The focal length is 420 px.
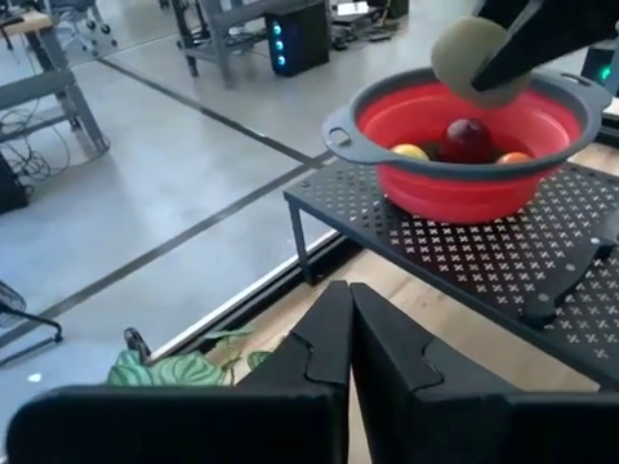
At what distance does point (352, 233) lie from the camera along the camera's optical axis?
37.4 cm

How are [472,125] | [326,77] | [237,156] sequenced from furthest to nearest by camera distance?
[326,77], [237,156], [472,125]

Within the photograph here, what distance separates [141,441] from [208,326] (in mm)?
437

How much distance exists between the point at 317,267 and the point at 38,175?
2810 mm

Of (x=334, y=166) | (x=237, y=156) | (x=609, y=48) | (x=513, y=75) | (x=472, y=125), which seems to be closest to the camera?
(x=513, y=75)

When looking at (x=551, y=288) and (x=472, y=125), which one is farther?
(x=472, y=125)

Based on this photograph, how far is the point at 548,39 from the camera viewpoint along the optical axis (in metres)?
0.253

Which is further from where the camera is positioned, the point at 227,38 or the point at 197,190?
the point at 227,38

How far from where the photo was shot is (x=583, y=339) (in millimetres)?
261

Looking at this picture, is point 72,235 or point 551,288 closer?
point 551,288

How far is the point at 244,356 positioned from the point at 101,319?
1.483 m

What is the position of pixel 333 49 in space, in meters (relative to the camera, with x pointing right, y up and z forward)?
(0.225, 1.722, 3.948)

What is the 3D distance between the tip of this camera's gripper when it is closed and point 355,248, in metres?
0.444

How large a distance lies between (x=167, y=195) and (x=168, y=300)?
0.852 m

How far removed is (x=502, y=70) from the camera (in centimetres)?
27.0

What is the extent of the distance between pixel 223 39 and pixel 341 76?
3.191ft

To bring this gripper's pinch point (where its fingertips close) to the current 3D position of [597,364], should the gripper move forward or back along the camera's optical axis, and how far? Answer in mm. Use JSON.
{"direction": "forward", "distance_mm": 139}

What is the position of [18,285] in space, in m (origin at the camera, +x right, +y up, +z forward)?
(-1.348, -0.248, 1.914)

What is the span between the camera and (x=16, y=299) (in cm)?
148.0

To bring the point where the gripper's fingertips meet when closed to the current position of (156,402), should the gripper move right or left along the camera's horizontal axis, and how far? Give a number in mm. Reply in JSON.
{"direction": "left", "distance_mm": 22}

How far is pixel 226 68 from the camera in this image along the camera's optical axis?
3490 mm

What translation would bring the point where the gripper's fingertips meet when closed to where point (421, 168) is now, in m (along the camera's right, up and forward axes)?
(0.069, 0.065, 0.187)

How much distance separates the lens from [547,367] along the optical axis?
0.391 metres

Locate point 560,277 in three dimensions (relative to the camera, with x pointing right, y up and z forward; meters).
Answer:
(0.174, -0.032, 0.289)

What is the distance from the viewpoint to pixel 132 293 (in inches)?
70.09

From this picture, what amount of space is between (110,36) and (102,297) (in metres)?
4.025

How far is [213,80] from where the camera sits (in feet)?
12.211
